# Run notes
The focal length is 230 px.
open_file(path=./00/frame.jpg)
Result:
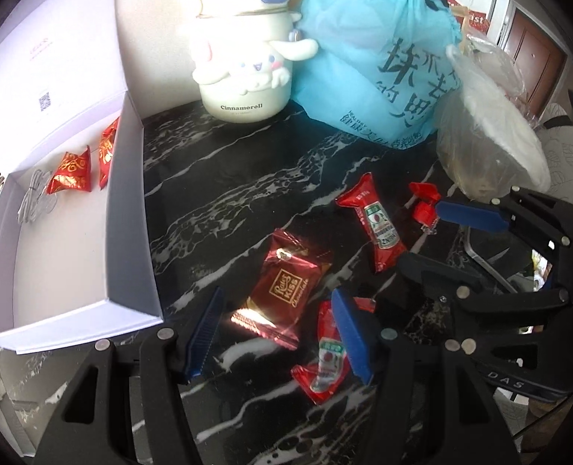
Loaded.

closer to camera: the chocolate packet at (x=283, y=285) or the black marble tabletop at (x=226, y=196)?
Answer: the chocolate packet
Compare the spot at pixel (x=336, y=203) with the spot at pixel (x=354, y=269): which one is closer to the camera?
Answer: the spot at pixel (x=354, y=269)
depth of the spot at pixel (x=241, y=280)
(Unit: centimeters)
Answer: 15 cm
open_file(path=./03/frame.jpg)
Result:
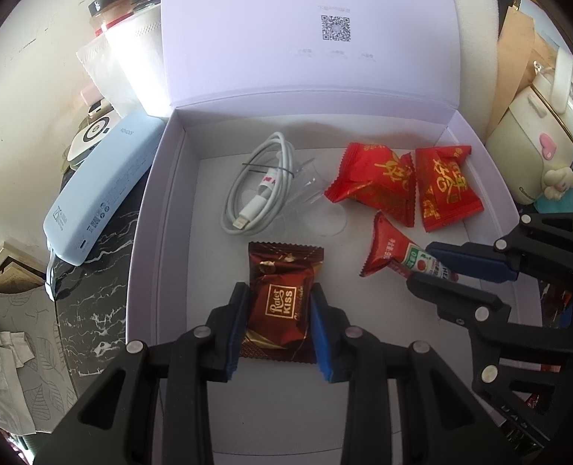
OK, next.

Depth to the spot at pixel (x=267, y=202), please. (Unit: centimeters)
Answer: 12 cm
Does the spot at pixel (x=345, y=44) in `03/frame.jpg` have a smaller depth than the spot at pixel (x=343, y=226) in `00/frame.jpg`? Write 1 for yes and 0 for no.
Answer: 1
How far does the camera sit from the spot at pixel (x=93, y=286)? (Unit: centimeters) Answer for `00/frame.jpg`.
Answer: 13 cm
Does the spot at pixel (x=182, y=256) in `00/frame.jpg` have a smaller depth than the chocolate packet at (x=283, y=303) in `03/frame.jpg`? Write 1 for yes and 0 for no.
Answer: 0
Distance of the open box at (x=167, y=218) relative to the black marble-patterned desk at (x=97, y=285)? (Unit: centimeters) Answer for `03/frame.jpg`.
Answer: 10 cm
